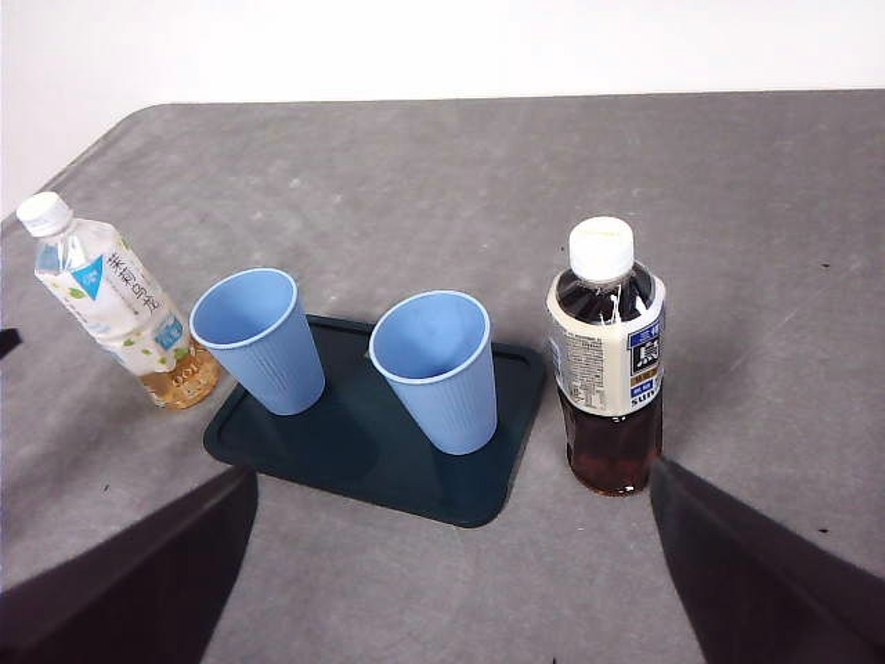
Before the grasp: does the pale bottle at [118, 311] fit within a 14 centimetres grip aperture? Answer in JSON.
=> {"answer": true}
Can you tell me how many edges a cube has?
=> A cube has twelve edges.
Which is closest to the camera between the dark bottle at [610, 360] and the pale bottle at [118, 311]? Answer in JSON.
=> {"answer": "dark bottle"}
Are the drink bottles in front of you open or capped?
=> Both bottles are capped with white lids.
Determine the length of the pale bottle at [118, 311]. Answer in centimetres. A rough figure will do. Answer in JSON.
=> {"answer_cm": 21}
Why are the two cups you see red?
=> The two cups are actually light blue, not red.
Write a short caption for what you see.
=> Drinks and cups on a grey tabletop
